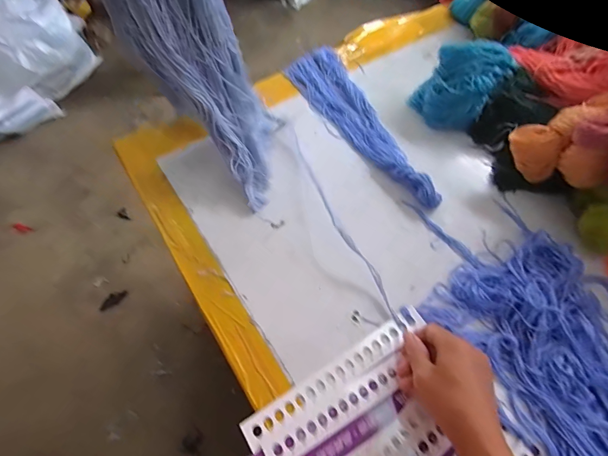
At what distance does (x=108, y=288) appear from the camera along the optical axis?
3.995 feet

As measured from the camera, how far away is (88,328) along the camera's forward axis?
1.162 meters

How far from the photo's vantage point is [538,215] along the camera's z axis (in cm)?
50.7

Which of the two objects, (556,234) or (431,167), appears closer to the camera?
(556,234)

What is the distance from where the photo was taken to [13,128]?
147.2cm

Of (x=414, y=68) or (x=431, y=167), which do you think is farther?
(x=414, y=68)

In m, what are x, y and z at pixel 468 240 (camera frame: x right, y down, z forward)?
(0.236, 0.018, 0.505)

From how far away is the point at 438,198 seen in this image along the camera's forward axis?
512mm

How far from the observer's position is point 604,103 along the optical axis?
1.546ft

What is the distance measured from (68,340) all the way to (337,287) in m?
1.097

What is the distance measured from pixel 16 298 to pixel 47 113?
2.789 ft

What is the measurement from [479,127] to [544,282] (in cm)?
28.4

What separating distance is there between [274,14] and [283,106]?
171.6 centimetres

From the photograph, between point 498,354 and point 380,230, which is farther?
point 380,230

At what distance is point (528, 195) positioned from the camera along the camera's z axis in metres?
0.536

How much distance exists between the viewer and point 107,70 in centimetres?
185.4

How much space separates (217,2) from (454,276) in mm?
442

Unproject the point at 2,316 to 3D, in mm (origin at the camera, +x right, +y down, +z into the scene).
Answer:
(-983, 289, 1143)

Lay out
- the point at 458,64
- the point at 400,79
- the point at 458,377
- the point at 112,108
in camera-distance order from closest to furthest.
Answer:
1. the point at 458,377
2. the point at 458,64
3. the point at 400,79
4. the point at 112,108

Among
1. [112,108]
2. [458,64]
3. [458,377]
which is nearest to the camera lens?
[458,377]

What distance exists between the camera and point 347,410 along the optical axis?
0.382 m

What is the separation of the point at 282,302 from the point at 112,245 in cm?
107.4

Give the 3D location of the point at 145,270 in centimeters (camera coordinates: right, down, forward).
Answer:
(-56.0, 15.1, 124.1)
